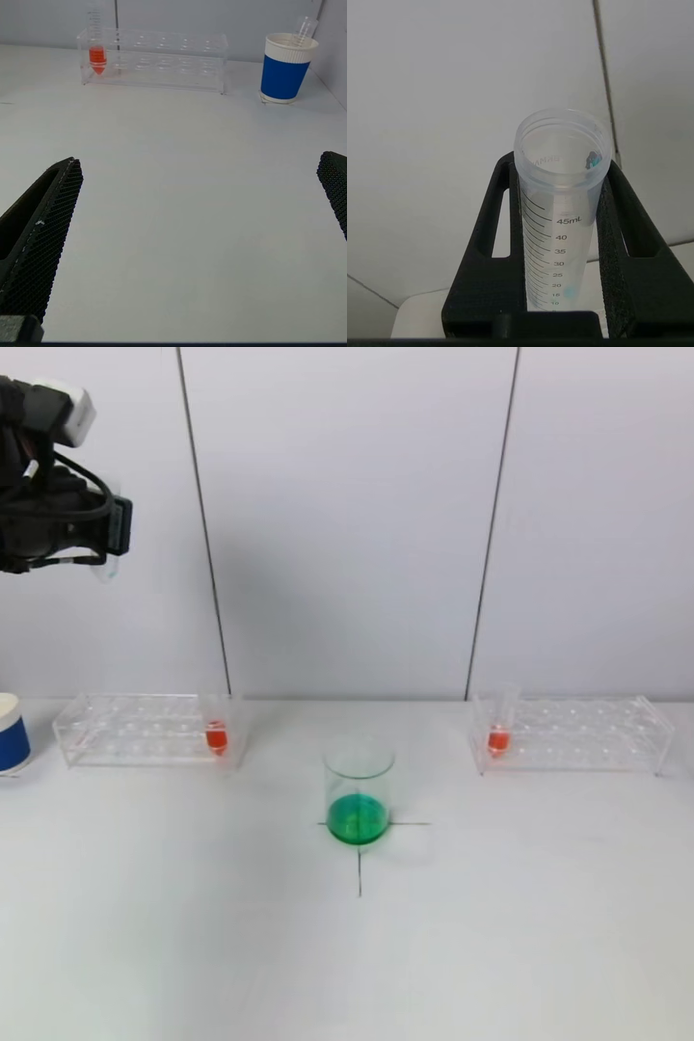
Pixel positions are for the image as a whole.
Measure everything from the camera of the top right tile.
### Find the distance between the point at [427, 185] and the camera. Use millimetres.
343 mm.

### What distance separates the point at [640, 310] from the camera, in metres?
0.064 m.

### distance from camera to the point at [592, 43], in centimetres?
23.9 cm.

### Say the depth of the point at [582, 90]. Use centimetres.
26.7 cm.

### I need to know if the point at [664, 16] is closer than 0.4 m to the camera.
Yep.

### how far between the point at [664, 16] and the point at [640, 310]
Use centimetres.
23.4 cm.

